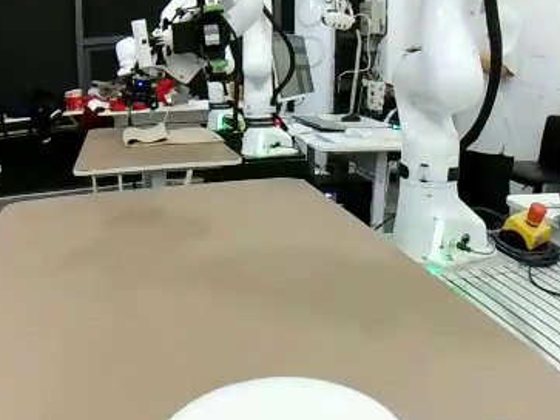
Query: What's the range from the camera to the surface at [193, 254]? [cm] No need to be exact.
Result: Around 71 cm.
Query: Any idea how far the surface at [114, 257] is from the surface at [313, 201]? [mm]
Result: They're about 392 mm apart.
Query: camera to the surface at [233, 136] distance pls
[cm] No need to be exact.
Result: Around 250 cm.
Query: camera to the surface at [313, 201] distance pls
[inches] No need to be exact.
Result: About 38 in from the camera.
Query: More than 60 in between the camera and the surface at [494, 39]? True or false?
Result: false
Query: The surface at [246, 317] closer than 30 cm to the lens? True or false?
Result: false
